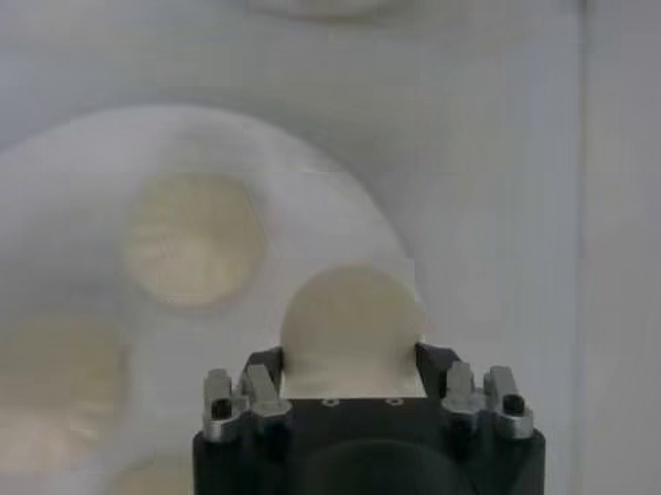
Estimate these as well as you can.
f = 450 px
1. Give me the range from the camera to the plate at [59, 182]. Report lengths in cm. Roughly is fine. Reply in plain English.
In this image, the depth of the plate at [59, 182] is roughly 25 cm.
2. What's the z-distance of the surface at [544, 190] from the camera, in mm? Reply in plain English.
The camera sees the surface at [544, 190] at a depth of 406 mm.
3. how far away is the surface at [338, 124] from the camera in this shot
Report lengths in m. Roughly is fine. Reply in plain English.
The surface at [338, 124] appears at a camera distance of 0.33 m.
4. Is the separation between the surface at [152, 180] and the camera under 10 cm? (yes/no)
no
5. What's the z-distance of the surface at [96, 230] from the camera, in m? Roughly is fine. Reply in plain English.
The surface at [96, 230] appears at a camera distance of 0.26 m.
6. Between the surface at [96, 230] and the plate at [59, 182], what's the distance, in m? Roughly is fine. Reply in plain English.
The surface at [96, 230] and the plate at [59, 182] sit about 0.03 m from each other.
